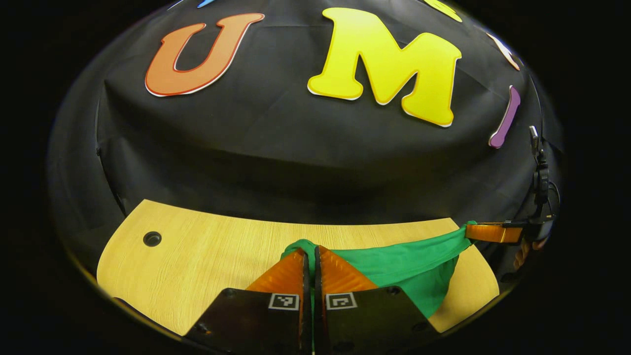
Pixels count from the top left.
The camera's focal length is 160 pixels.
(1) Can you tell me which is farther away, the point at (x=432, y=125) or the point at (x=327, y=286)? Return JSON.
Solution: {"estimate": "point at (x=432, y=125)"}
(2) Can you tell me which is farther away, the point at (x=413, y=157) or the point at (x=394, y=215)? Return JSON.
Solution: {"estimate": "point at (x=394, y=215)"}
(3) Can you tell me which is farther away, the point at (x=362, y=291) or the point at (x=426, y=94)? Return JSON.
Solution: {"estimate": "point at (x=426, y=94)"}
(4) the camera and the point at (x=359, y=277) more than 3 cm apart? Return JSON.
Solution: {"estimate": true}
